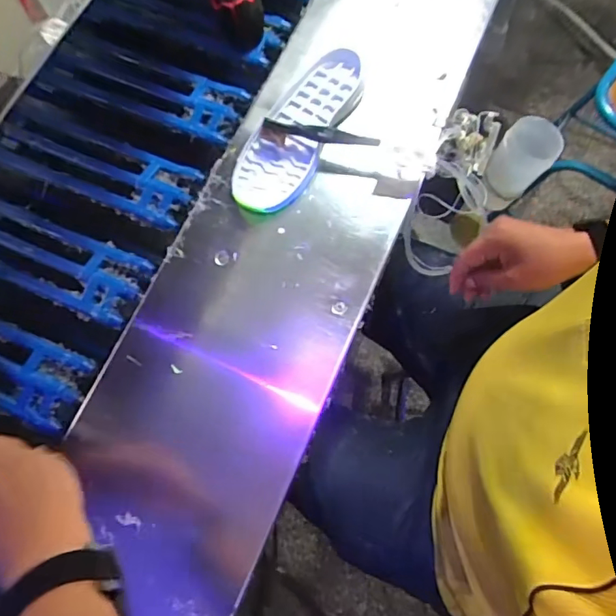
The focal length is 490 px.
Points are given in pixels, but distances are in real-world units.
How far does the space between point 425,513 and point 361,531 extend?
0.254 ft

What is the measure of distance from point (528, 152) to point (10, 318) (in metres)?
0.83

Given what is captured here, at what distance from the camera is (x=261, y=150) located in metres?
0.60

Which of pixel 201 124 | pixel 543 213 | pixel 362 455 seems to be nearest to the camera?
pixel 362 455

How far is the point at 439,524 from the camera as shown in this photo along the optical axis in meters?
0.53

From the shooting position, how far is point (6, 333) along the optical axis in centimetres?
59.9

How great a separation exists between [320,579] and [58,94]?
106.7 centimetres

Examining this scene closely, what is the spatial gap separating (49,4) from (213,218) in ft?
1.82

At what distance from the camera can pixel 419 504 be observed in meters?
0.56

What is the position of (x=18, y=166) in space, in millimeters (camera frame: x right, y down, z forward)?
(-386, -188, 652)

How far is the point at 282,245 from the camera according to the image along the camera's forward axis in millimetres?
574

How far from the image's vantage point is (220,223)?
0.59 meters

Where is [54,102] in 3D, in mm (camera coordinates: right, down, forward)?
(-350, -284, 675)

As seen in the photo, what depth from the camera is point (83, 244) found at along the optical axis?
0.63 m

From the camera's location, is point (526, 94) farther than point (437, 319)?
Yes

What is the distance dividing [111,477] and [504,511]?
0.50 meters

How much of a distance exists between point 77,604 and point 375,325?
54.5cm

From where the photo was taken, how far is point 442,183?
24.62 inches

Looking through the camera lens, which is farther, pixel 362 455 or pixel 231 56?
pixel 231 56

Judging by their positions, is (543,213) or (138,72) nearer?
(138,72)

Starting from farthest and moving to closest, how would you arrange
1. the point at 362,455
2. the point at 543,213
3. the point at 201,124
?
1. the point at 543,213
2. the point at 201,124
3. the point at 362,455

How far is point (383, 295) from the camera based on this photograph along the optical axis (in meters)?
0.73

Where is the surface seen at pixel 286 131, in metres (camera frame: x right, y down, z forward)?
(-0.026, -0.210, 0.581)
